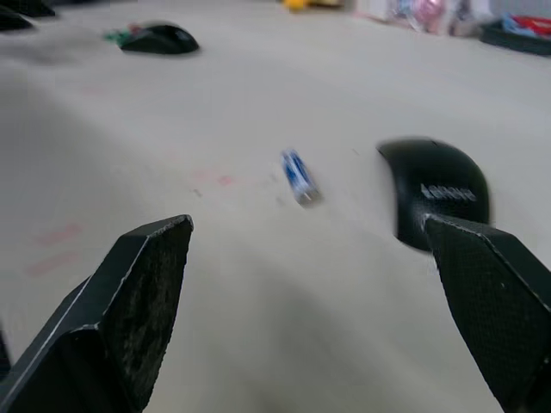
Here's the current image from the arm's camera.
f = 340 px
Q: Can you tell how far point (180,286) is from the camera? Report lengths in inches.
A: 3.6 inches.
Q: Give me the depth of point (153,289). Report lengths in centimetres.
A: Its depth is about 7.2 centimetres.
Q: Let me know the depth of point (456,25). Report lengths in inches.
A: It's roughly 21.5 inches from the lens.
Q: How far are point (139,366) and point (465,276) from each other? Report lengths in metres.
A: 0.075 metres
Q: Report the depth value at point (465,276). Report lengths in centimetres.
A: Point (465,276) sits about 8.0 centimetres away.
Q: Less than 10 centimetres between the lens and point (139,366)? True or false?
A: True.
